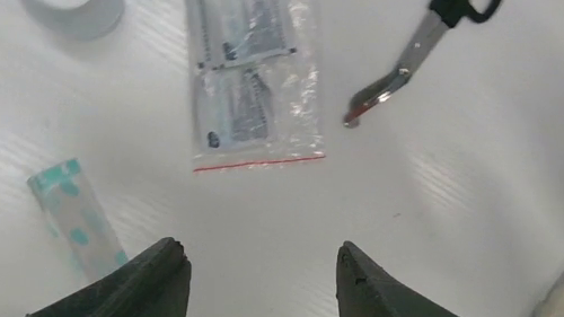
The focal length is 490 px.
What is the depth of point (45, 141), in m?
0.286
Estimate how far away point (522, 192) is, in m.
0.389
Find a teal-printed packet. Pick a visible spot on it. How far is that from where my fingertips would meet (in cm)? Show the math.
Where the fingertips would meet: at (260, 247), depth ≈ 14.9 cm
Teal-printed packet: at (78, 223), depth ≈ 30.0 cm
Ahead = object depth − fingertip depth = 30.0 − 14.9 = 15.1 cm
Right of the fingertips ≈ -11.7 cm
Down from the fingertips ≈ 0.3 cm
Total distance = √(ahead² + right² + down²) = √(15.1² + (-11.7)² + 0.3²) = 19.1 cm
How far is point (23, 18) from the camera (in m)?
0.268
